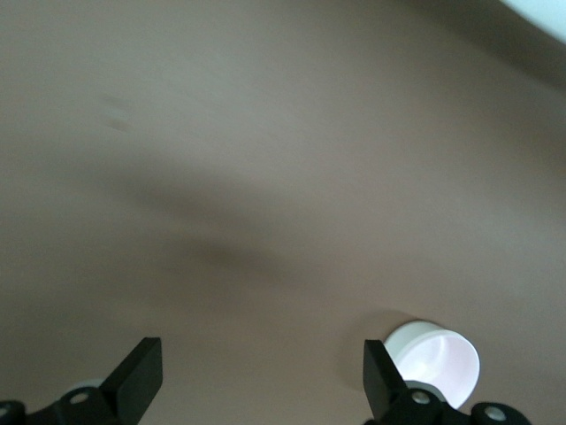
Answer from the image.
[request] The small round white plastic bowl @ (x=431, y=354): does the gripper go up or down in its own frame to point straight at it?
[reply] Down
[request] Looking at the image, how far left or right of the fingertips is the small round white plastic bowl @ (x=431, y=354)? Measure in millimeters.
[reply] Right 193 millimeters
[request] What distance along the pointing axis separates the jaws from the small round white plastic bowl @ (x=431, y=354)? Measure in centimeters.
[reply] 25.3 centimeters
